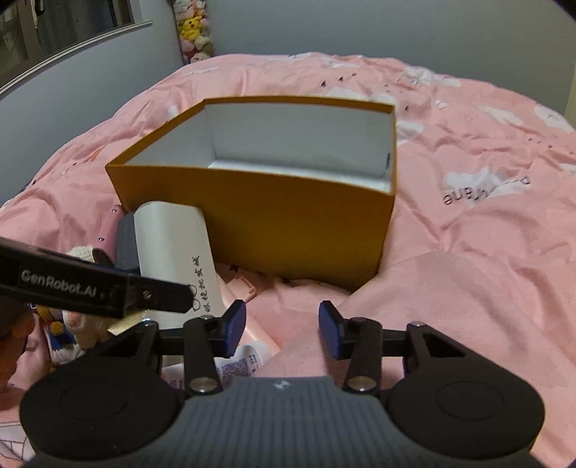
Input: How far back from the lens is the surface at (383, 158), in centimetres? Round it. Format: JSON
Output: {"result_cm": 35}
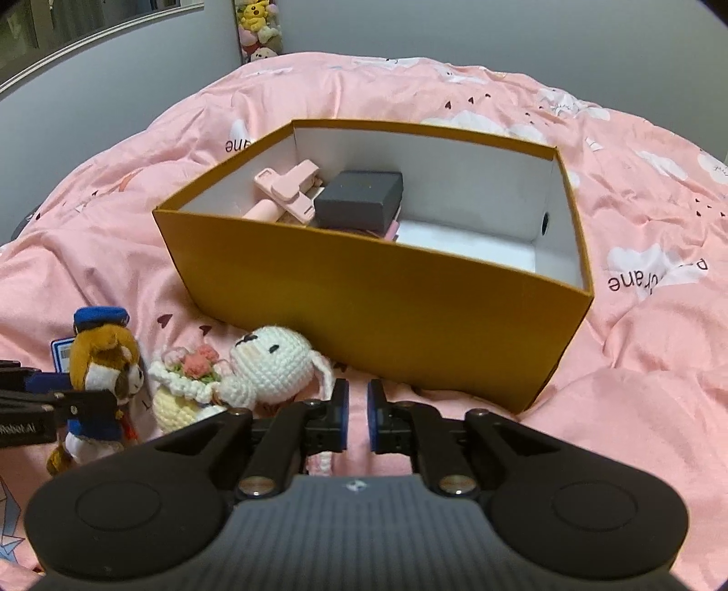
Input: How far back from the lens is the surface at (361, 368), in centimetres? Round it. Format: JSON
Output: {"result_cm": 24}
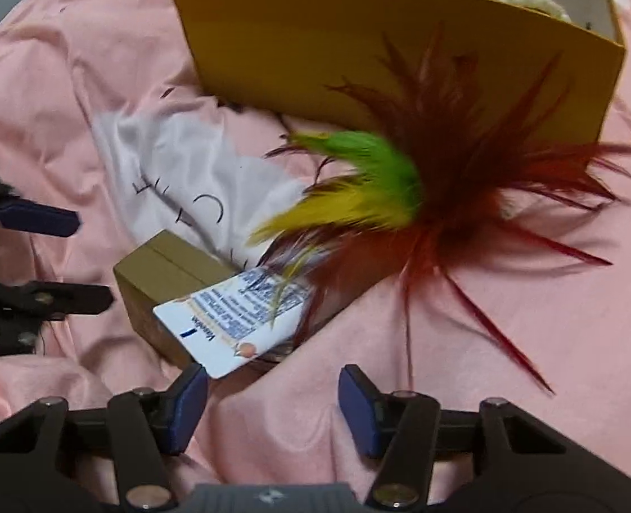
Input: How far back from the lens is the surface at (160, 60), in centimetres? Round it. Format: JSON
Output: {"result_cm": 30}
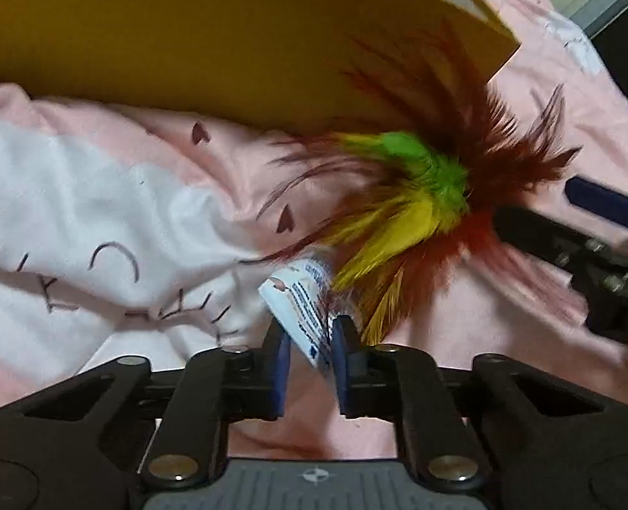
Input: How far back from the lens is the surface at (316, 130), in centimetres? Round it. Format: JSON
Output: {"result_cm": 27}
